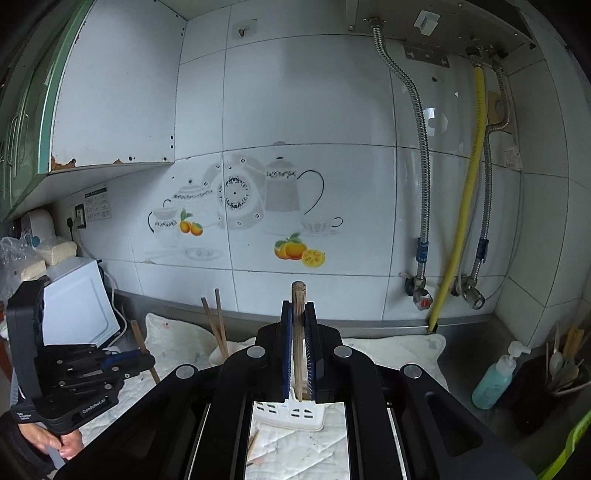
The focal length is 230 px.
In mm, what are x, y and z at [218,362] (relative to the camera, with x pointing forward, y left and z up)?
(330, 126, -185)

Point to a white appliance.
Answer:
(78, 303)

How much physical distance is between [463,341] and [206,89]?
0.825 m

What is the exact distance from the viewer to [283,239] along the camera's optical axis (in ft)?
1.450

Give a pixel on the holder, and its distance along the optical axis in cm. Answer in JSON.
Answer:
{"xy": [292, 410], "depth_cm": 30.0}

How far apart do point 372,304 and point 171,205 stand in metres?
0.495

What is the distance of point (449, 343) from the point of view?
0.420 meters

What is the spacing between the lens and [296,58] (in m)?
0.322

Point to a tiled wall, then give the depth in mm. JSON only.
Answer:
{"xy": [296, 185], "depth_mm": 405}

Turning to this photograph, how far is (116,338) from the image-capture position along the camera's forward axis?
51.7cm

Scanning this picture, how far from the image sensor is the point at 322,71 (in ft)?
1.065

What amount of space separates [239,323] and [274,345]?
1.465 feet

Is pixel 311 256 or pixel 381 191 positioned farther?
pixel 311 256

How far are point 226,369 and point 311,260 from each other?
0.383 meters

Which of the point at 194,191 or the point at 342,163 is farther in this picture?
the point at 194,191

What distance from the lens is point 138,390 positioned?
0.356 m

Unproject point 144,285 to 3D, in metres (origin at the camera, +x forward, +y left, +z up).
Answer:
(0.558, 0.441, -0.100)

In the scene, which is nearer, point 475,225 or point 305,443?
point 305,443

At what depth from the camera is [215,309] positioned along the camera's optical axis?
52.4 centimetres

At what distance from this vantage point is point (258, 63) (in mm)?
334
